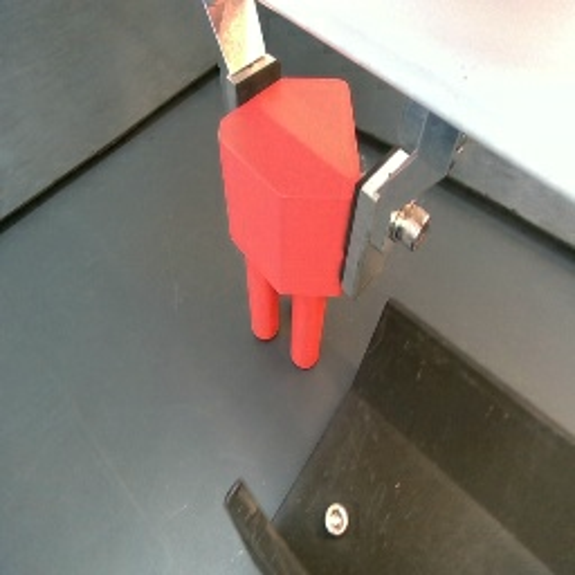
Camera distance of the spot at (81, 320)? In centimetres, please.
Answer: The spot at (81, 320) sits about 21.7 centimetres away.
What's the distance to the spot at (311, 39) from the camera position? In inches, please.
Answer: About 12.1 inches from the camera.
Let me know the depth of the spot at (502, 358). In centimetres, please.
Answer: 19.4 centimetres.
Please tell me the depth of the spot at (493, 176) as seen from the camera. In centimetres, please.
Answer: The depth is 23.7 centimetres.
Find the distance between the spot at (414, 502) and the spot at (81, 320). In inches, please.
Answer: About 7.9 inches.
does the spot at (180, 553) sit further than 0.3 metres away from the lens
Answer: no
